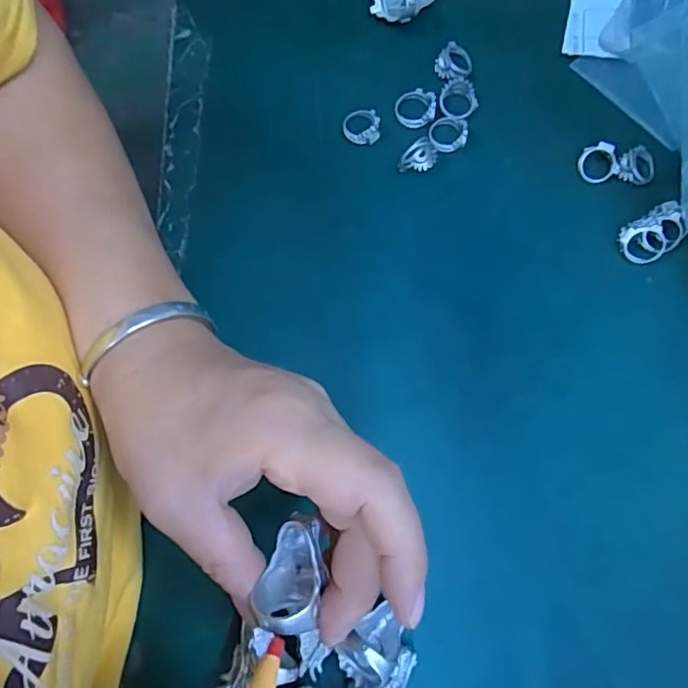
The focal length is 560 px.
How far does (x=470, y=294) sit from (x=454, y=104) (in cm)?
11.6

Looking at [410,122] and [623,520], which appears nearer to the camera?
[623,520]

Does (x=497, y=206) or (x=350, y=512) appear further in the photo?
(x=497, y=206)

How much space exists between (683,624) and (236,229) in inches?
12.00

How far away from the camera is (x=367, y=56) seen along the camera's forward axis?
1.103 ft

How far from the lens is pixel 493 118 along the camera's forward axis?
1.073 feet

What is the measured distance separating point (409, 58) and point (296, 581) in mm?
295

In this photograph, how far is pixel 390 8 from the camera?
1.087 feet

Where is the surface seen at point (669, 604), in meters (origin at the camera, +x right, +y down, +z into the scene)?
(0.159, 0.127, 0.273)

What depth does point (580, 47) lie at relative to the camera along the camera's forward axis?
33.6 centimetres

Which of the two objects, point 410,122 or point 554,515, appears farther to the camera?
point 410,122

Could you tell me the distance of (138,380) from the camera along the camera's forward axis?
18.3 cm

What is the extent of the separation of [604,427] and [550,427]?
2.6cm

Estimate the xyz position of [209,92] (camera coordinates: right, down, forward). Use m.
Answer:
(-0.080, -0.151, 0.334)

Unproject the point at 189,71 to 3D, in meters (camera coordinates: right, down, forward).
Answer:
(-0.093, -0.163, 0.335)

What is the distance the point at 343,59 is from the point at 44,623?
320mm

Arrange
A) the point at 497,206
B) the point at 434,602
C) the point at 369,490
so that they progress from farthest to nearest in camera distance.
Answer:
the point at 497,206 → the point at 434,602 → the point at 369,490

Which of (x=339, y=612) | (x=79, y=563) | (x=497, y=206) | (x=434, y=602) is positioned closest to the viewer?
(x=339, y=612)

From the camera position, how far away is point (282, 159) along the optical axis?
324 millimetres

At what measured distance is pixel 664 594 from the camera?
27.4 centimetres

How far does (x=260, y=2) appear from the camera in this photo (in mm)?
349

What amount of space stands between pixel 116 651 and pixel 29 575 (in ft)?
0.302

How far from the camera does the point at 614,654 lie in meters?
0.268
